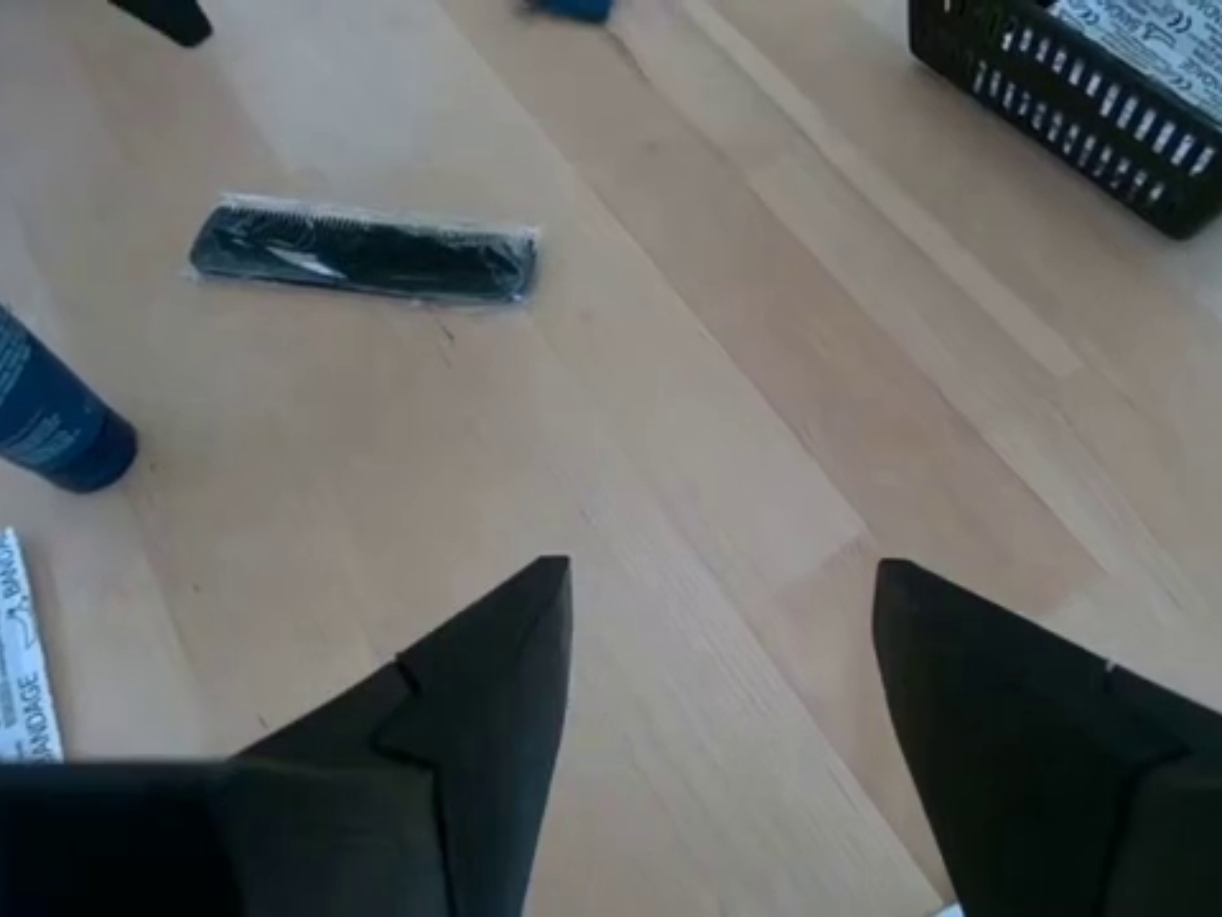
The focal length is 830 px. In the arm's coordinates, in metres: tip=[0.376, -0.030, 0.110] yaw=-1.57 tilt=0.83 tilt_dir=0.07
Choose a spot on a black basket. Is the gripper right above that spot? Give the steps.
Black basket: pixel (1134, 138)
Where the gripper would land: (728, 736)
Error right in the picture ≈ 0.137 m
Error up in the picture ≈ 0.177 m
Picture right, in the arm's axes = (cos(yaw), sin(yaw)) = (cos(-1.57), sin(-1.57)) = (0.001, -1.000)
Picture up, in the arm's axes = (-sin(yaw), cos(yaw)) = (1.000, 0.001)
Move = error right · picture right + error up · picture up = 0.137 · (0.001, -1.000) + 0.177 · (1.000, 0.001) = (0.177, -0.137) m
Target = tip + move = (0.376, -0.030) + (0.177, -0.137) = (0.553, -0.167) m
Length of the move = √(0.177² + (-0.137)²) = 0.224 m
Lined up (within 0.02 m)? 0.224 ≥ 0.02, so no
